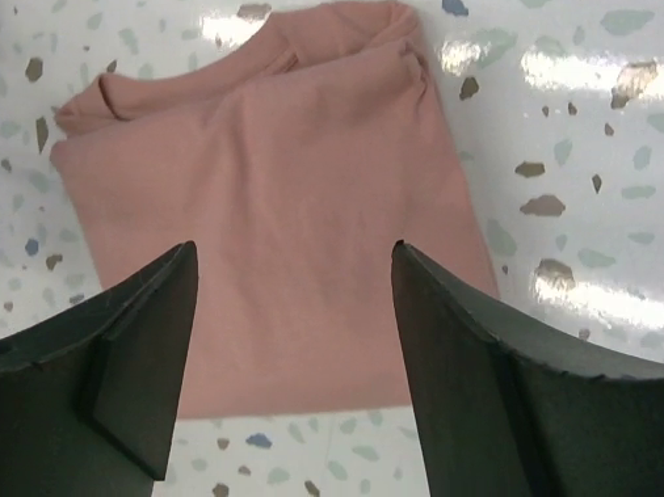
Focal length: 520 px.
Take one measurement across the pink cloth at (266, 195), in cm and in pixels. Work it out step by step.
Actual size ≈ 22.0 cm
Endpoints: (225, 58), (330, 410)
Size in the image = √((330 − 225)² + (410 − 58)²) = 367 px
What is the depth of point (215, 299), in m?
0.30
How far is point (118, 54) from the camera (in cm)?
33.3
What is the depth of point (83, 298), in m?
0.39
